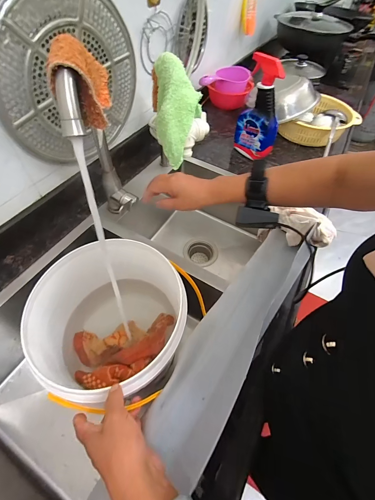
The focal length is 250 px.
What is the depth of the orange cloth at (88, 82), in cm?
34.9
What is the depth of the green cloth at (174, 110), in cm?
50.5
